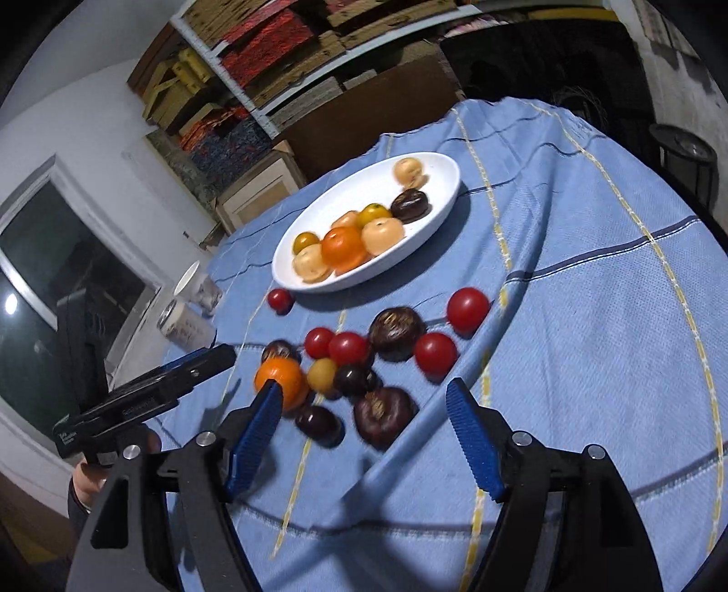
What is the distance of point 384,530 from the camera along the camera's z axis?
129mm

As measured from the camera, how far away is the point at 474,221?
25.2 cm

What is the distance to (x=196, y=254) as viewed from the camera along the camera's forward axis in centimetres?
141.5

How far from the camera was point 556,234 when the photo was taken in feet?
0.606

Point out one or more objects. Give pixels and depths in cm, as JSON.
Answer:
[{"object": "plate", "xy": [296, 269], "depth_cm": 30.1}]

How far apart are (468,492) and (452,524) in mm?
21

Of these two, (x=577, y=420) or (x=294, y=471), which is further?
(x=294, y=471)

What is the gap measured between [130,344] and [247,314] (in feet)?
4.050

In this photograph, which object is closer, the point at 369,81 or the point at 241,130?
the point at 369,81

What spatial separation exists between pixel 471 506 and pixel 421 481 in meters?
0.035

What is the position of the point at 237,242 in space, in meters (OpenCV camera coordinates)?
(-0.336, -0.179, 0.666)

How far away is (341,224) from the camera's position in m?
0.307

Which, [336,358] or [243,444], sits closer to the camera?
[243,444]

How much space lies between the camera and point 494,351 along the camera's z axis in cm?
16.7

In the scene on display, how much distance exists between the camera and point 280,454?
0.203 m

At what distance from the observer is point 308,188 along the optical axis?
1.975 ft

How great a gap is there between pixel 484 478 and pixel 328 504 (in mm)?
136

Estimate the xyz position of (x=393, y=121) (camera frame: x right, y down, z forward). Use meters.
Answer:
(0.123, -0.846, 1.044)
